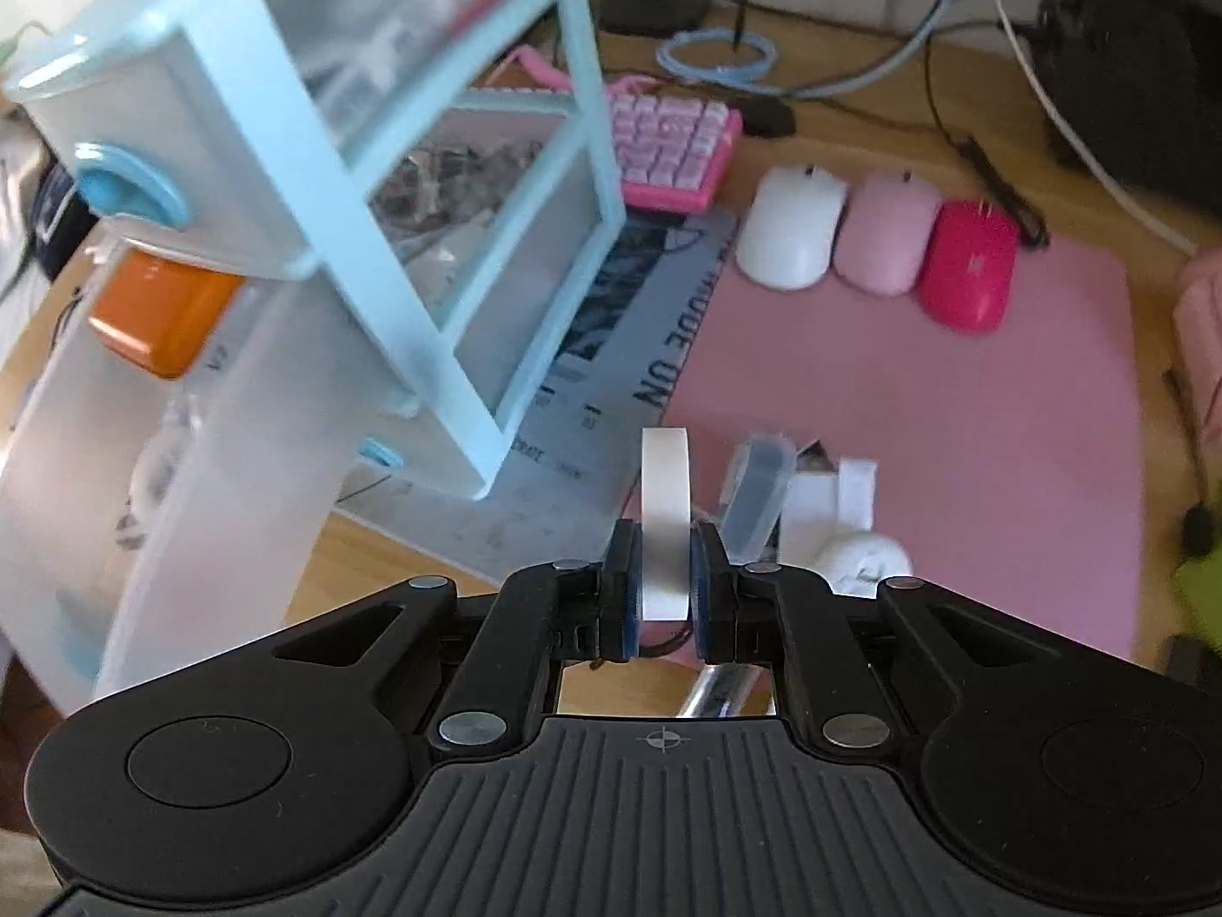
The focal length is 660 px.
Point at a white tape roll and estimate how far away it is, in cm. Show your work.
Location: (665, 484)
Opposite edges: (666, 428), (666, 620)
Apparent size = 620 - 428 = 192 px
True size ≈ 3.4 cm
Distance from the camera = focal length · true size / apparent size = 660 · 3.4 / 192 = 11.7 cm
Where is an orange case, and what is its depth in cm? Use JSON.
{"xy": [158, 312], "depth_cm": 19.8}
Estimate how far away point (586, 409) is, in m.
0.37
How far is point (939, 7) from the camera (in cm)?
44.8
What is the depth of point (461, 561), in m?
0.33
